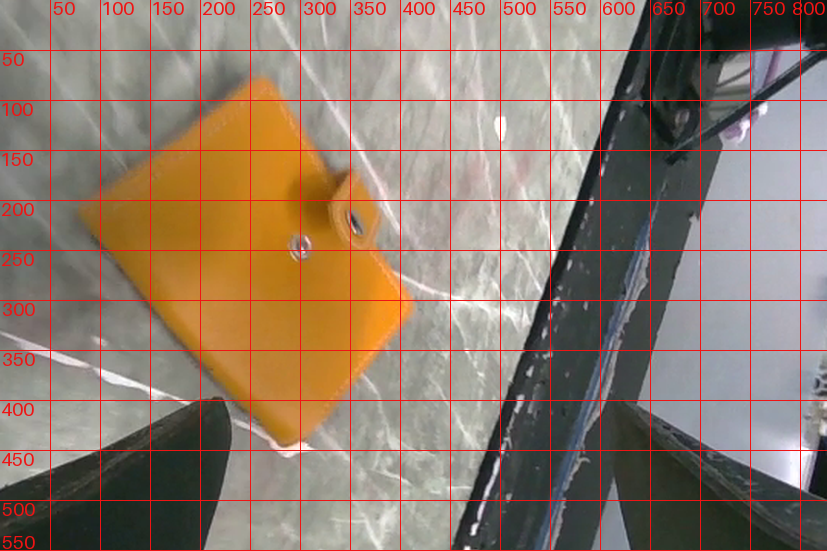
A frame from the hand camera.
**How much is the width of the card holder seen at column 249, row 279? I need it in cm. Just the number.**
10.3

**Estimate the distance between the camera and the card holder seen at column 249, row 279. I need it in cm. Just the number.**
21.5

